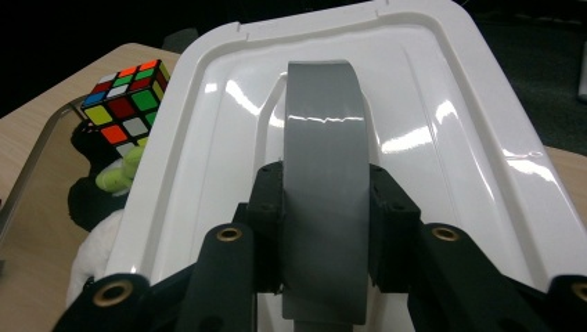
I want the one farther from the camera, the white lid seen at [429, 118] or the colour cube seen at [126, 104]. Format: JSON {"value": "colour cube"}
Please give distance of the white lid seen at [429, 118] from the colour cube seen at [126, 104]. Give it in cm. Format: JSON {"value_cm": 22}
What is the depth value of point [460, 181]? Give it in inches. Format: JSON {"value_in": 4}
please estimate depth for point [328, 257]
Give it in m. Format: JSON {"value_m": 0.08}
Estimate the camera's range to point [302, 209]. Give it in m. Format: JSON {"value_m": 0.08}
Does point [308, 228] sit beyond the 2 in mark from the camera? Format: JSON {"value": true}
